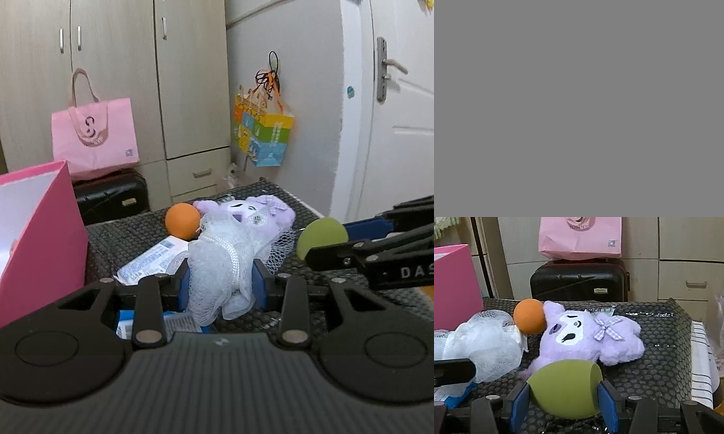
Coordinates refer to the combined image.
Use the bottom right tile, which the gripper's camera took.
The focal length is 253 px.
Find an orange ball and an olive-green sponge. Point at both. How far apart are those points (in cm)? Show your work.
Orange ball: pixel (529, 316), depth ≈ 28.0 cm
Olive-green sponge: pixel (567, 387), depth ≈ 13.7 cm
Gap across the image ≈ 6.1 cm
Depth gap = 28.0 - 13.7 = 14.3 cm
Distance = √(gap across the image² + depth gap²) = √(6.1² + 14.3²) = 15.5 cm
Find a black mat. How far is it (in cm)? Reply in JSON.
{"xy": [661, 339], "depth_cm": 25.4}
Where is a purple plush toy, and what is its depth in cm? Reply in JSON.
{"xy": [590, 333], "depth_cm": 23.4}
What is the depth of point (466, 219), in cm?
119.1
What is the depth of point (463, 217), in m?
1.18
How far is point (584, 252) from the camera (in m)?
0.89
